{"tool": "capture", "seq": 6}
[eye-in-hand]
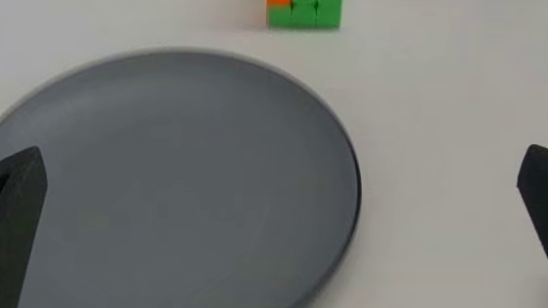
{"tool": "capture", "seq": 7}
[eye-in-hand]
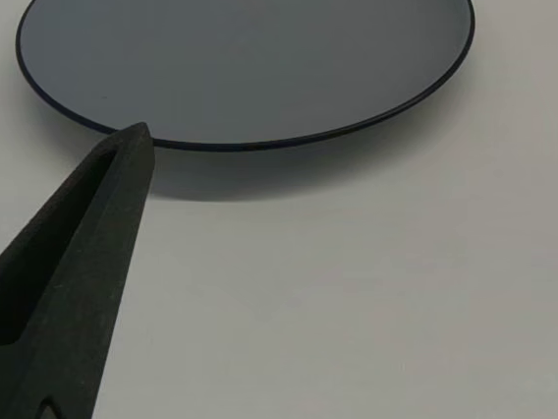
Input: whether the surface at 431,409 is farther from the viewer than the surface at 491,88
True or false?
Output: false
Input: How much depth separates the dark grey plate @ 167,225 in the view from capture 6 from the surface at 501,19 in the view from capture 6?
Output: The offset in depth of the surface at 501,19 in the view from capture 6 relative to the dark grey plate @ 167,225 in the view from capture 6 is 144 millimetres.
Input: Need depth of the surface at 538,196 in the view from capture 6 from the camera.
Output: The estimated depth of the surface at 538,196 in the view from capture 6 from the camera is 116 millimetres.
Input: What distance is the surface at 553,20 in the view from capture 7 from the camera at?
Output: The camera is separated from the surface at 553,20 in the view from capture 7 by 337 millimetres.
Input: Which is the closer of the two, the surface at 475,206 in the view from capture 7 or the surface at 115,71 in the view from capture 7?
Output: Between the surface at 475,206 in the view from capture 7 and the surface at 115,71 in the view from capture 7, the one more in the foreground is the surface at 475,206 in the view from capture 7.
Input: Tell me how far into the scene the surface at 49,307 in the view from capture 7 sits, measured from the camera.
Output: Relative to the camera, the surface at 49,307 in the view from capture 7 sits at a depth of 79 millimetres.
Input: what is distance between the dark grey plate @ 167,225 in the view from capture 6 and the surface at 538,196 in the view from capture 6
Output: Straight-line distance, the dark grey plate @ 167,225 in the view from capture 6 to the surface at 538,196 in the view from capture 6: 255 millimetres.
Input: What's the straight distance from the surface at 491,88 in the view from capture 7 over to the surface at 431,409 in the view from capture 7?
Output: The segment joining the surface at 491,88 in the view from capture 7 and the surface at 431,409 in the view from capture 7 has a length of 171 millimetres.
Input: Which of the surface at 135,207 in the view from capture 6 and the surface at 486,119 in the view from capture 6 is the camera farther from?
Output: Comparing the surface at 486,119 in the view from capture 6 and the surface at 135,207 in the view from capture 6, the more distant object is the surface at 486,119 in the view from capture 6.
